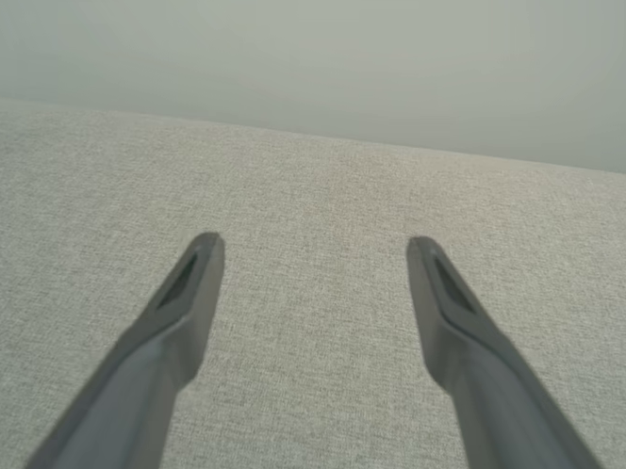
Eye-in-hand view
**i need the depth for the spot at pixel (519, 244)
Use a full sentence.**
Seen from the camera, the spot at pixel (519, 244) lies at a depth of 339 millimetres.

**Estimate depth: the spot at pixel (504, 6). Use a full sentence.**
The scene depth at the spot at pixel (504, 6) is 529 millimetres.

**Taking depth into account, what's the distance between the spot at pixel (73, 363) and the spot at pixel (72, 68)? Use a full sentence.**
The distance separating the spot at pixel (73, 363) and the spot at pixel (72, 68) is roughly 625 millimetres.

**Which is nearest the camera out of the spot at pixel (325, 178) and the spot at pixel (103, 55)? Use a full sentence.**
Looking at the spot at pixel (325, 178) and the spot at pixel (103, 55), what sits nearer the lens is the spot at pixel (325, 178).

